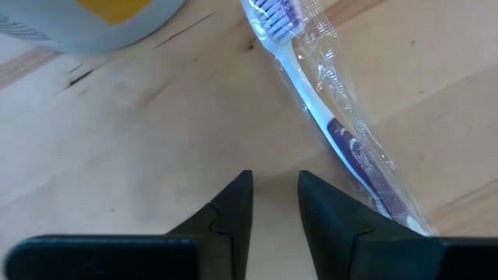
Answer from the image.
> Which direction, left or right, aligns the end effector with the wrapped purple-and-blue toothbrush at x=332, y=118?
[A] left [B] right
[B]
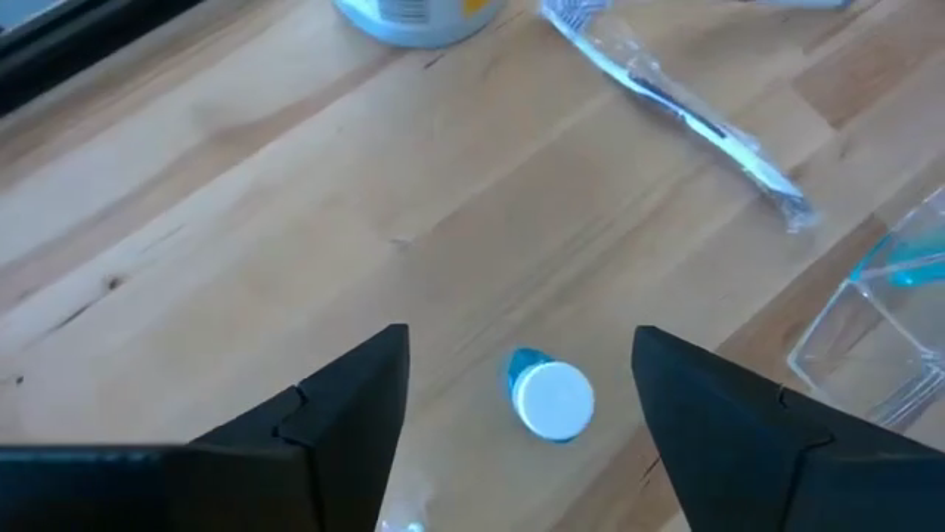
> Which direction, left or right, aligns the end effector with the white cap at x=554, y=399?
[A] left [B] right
[B]
